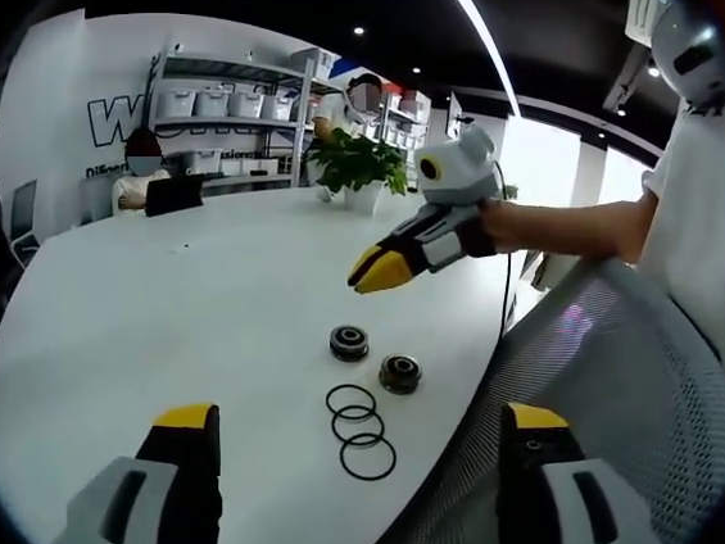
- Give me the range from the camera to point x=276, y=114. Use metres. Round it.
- 2.1 m from the camera.
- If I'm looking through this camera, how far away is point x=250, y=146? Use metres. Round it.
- The camera is 2.6 m from point x=250, y=146.
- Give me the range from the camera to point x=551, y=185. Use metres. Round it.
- Approximately 4.3 m.
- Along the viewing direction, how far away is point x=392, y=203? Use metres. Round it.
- Estimated at 1.2 m.
